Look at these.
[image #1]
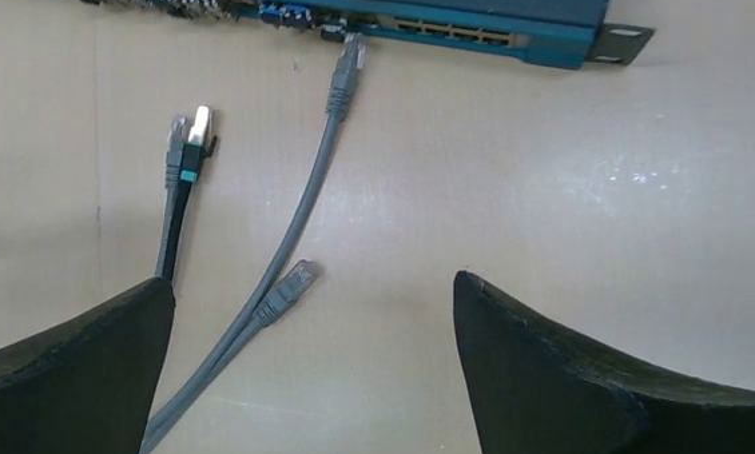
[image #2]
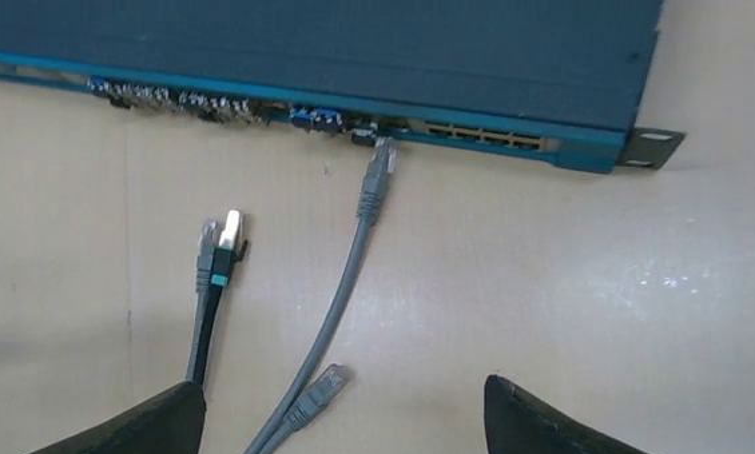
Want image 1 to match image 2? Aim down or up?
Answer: Up
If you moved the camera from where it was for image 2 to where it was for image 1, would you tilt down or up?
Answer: Down
